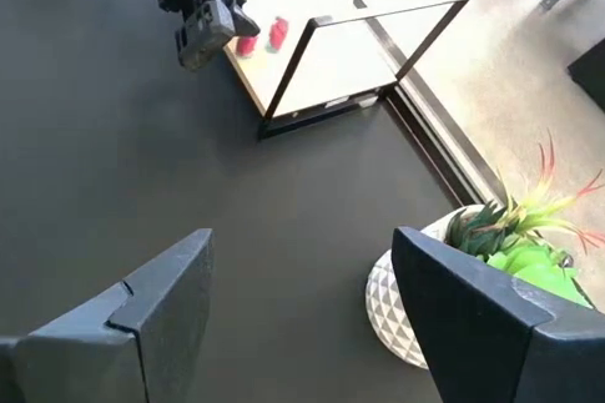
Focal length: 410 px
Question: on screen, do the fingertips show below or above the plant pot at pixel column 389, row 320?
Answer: above

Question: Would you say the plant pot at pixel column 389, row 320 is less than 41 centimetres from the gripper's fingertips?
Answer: yes

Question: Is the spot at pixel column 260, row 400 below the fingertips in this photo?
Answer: yes

